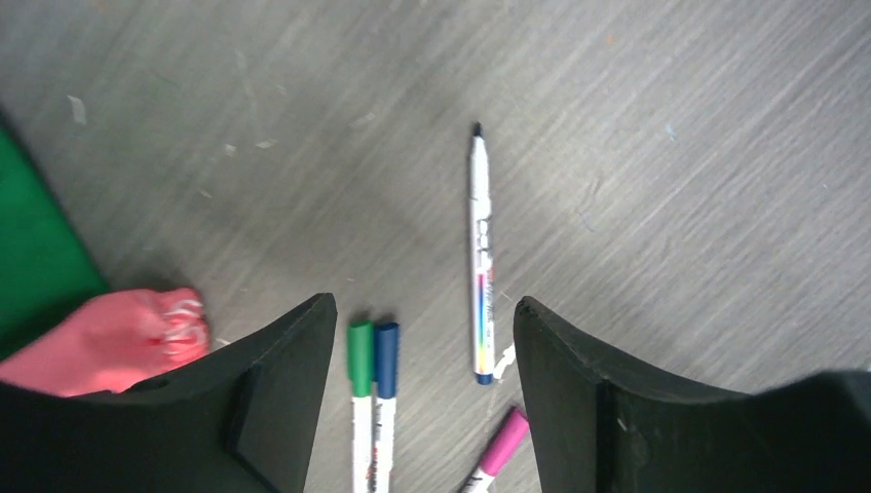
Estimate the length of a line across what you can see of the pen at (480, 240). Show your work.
Physical size ≈ 13.6 cm
Endpoints: (478, 123), (484, 384)
Size in pixels = √((484 - 478)² + (384 - 123)²) = 261 px
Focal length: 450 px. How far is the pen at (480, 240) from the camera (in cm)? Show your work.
Distance = focal length × physical size / size in pixels = 450 × 13.6 / 261 = 23.4 cm
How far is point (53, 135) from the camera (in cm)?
21.1
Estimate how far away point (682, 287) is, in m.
0.24
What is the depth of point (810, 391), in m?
0.04
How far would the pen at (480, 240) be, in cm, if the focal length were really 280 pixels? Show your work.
Distance = focal length × physical size / size in pixels = 280 × 13.6 / 261 = 14.6 cm
